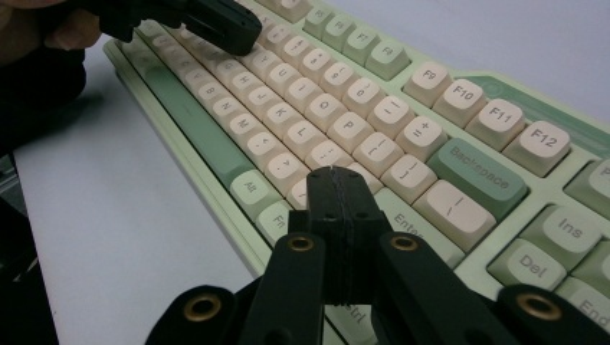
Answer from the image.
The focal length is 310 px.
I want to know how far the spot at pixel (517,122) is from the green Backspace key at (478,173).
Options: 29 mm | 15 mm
29 mm
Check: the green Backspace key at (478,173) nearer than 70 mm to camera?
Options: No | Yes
No
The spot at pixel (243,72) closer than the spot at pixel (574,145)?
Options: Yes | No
No
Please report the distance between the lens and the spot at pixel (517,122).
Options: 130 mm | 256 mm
130 mm
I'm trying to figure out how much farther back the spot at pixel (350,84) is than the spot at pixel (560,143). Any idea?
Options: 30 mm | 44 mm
44 mm
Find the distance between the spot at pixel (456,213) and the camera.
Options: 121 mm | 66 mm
121 mm
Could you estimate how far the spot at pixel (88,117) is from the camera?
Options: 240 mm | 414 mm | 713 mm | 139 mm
240 mm
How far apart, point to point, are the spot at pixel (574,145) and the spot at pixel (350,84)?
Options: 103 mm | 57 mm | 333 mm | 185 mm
103 mm
